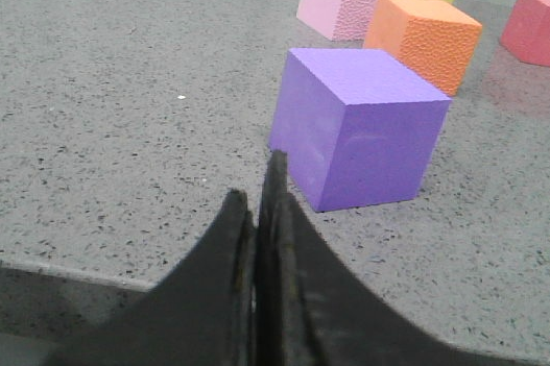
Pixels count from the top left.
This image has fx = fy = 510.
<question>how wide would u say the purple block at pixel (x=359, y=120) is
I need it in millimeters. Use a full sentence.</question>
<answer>The purple block at pixel (x=359, y=120) is roughly 83 millimeters across.</answer>
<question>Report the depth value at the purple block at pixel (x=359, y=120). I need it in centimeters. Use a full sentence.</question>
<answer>The camera is separated from the purple block at pixel (x=359, y=120) by 22.4 centimeters.</answer>
